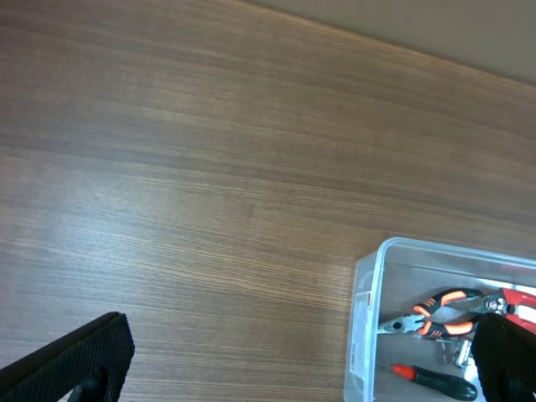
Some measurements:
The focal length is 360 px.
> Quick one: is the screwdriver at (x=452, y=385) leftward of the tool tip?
No
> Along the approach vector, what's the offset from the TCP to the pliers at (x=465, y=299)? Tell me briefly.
The pliers at (x=465, y=299): 0.268 m.
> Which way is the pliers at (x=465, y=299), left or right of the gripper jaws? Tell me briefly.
Looks like right.
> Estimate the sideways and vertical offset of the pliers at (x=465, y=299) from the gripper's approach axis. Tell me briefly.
Shift 0.190 m to the right and 0.224 m down.
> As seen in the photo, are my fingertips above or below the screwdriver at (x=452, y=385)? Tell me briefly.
In the photo, the fingertips are above the screwdriver at (x=452, y=385).
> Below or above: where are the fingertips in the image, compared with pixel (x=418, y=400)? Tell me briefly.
The fingertips appear above pixel (x=418, y=400) in the image.
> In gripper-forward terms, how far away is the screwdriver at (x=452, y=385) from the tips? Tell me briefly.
That'd be 0.202 m.
